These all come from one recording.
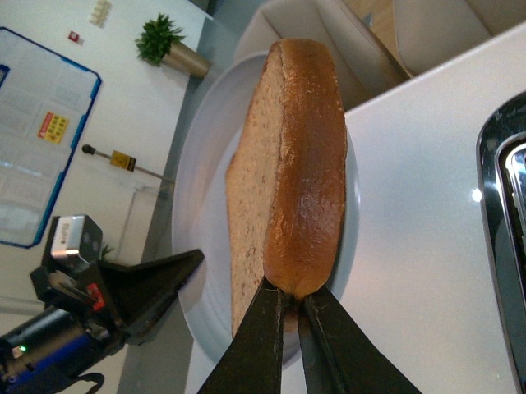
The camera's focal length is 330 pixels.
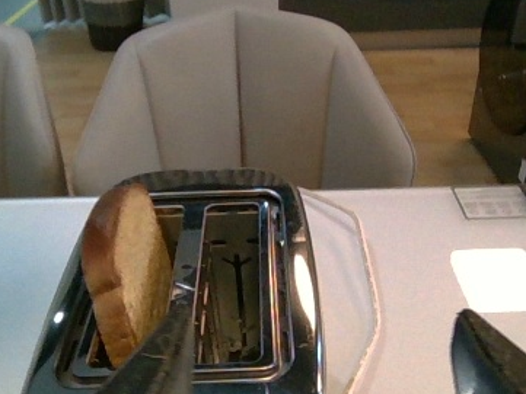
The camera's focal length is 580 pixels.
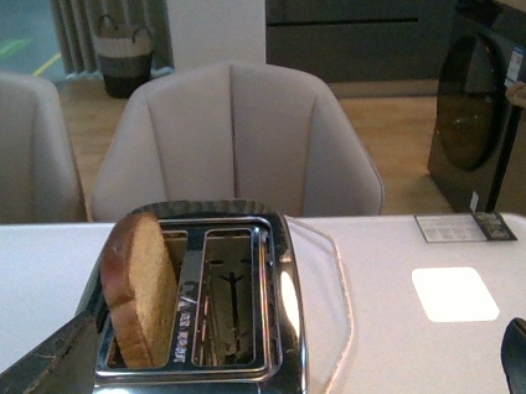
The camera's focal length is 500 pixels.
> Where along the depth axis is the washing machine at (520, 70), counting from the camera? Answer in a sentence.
I'd say 1.570 m.
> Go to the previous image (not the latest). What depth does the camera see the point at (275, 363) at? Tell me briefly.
Roughly 0.284 m from the viewpoint.
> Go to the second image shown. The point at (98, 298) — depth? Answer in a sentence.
The depth is 0.303 m.
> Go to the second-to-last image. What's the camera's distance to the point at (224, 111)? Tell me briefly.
Depth: 0.912 m.
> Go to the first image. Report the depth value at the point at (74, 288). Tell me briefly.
Approximately 0.199 m.
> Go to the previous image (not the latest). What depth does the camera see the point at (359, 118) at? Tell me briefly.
0.850 m from the camera.
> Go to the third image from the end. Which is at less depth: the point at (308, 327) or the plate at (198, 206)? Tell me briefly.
The point at (308, 327), by the look of it.
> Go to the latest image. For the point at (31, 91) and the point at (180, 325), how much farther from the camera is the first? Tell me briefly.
Roughly 0.591 m farther from the camera.
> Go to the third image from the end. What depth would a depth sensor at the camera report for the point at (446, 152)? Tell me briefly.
Roughly 0.474 m from the viewpoint.
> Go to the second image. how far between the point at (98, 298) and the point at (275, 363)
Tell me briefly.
~0.098 m
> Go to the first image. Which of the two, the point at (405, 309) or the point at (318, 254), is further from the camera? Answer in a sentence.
I'd go with the point at (405, 309).
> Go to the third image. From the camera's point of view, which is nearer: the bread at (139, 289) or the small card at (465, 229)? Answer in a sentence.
The bread is in front.
